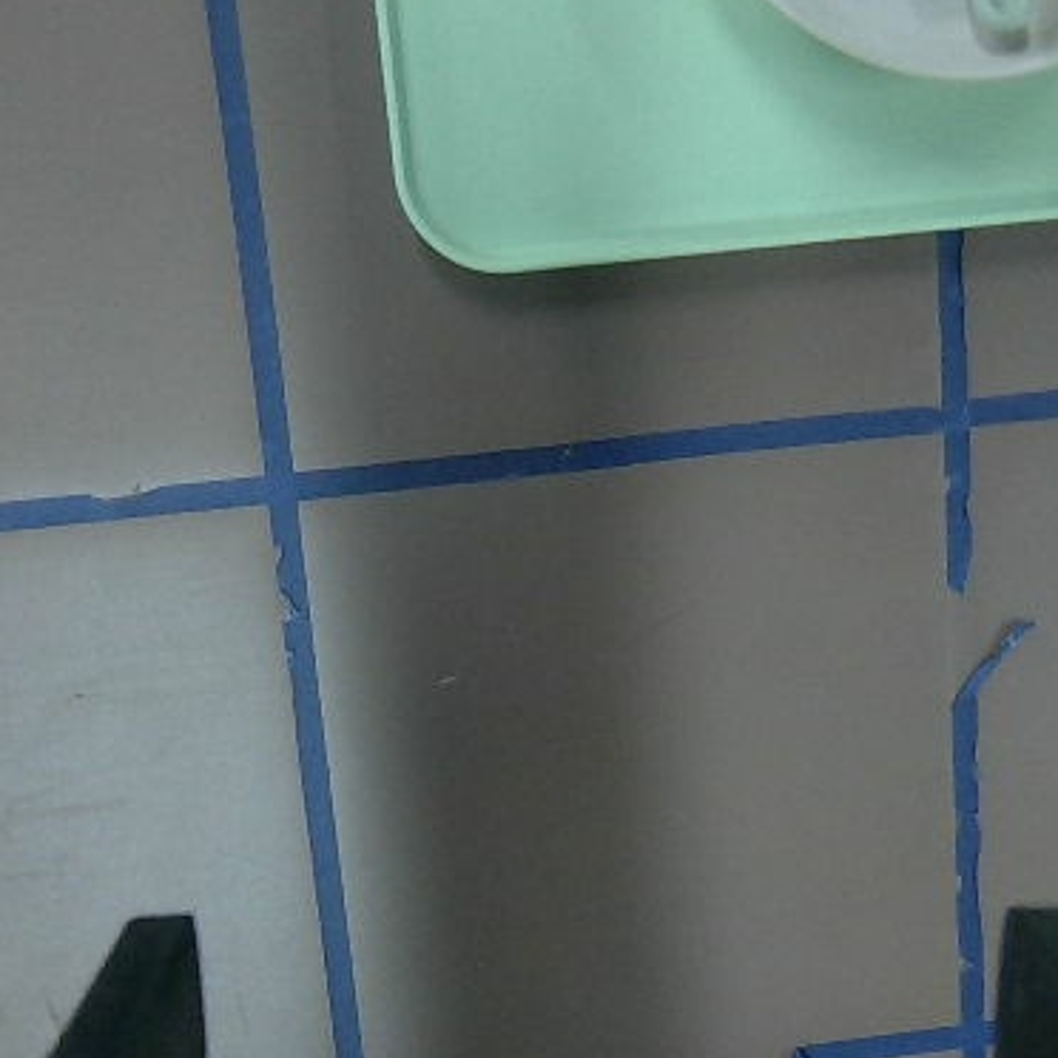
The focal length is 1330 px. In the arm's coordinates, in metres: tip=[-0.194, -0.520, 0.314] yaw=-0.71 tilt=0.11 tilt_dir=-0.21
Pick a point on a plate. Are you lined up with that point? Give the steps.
Plate: at (885, 1)
Where the gripper would land: (466, 599)
Error right in the image ≈ 0.142 m
Error up in the image ≈ 0.196 m
Image right, in the arm's axes = (cos(yaw), sin(yaw)) = (cos(-0.71), sin(-0.71)) = (0.758, -0.652)
Image up, in the arm's axes = (-sin(yaw), cos(yaw)) = (0.652, 0.758)
Move = error right × image right + error up × image up = 0.142 × (0.758, -0.652) + 0.196 × (0.652, 0.758) = (0.235, 0.056) m
Target = tip + move = (-0.194, -0.520) + (0.235, 0.056) = (0.041, -0.464) m
Distance to move = √(0.235² + 0.056²) = 0.242 m
Lined up (within 0.02 m)? 0.242 ≥ 0.02, so no
